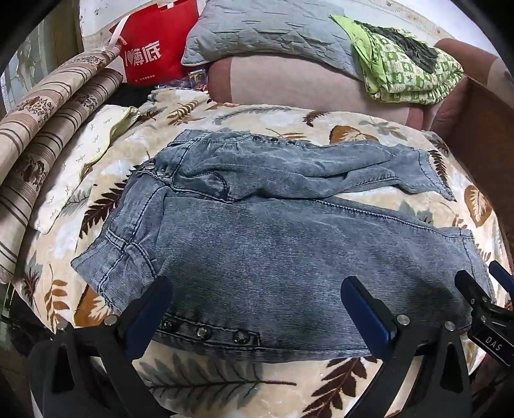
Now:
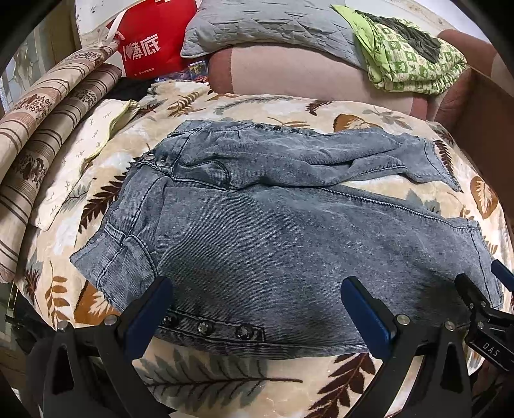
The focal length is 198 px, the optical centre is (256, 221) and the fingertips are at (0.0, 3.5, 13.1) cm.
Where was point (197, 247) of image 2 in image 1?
[196, 256]
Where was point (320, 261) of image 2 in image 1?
[313, 271]
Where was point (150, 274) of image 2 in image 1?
[151, 281]
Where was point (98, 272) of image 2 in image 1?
[99, 278]
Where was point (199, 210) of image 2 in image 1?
[198, 220]
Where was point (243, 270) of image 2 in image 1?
[240, 279]
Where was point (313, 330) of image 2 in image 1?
[306, 335]
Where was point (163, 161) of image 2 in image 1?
[163, 170]
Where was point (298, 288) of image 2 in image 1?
[292, 296]
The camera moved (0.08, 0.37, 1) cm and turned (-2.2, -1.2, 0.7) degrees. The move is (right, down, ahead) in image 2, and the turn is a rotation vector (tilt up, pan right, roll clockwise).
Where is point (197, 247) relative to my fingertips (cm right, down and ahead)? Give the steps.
Match in image 1: (196, 256)
Lens distortion: small
Corrected for the turn = (196, 256) rotated by (2.2, 1.2, -0.7) degrees = (201, 249)
Shift in x = 201 - 197 = 4 px, too small to triangulate
Depth by eye: about 17.3 cm
Right of the camera: about -5.3 cm
Down from the camera: about 2.4 cm
Offset = (right, down, depth) - fingertips = (-5.3, 2.4, 17.3) - (0.0, 3.5, 13.1) = (-5.3, -1.1, 4.2) cm
Between the fingers? no
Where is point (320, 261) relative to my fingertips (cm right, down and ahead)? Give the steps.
Match in image 1: (313, 271)
Lens distortion: small
Corrected for the turn = (313, 271) rotated by (2.2, 1.2, -0.7) degrees = (318, 263)
Shift in x = 318 - 320 = -2 px, too small to triangulate
Depth by eye: about 17.4 cm
Right of the camera: about 6.0 cm
Down from the camera: about 3.8 cm
Offset = (right, down, depth) - fingertips = (6.0, 3.8, 17.4) - (0.0, 3.5, 13.1) = (6.0, 0.3, 4.3) cm
Between the fingers? no
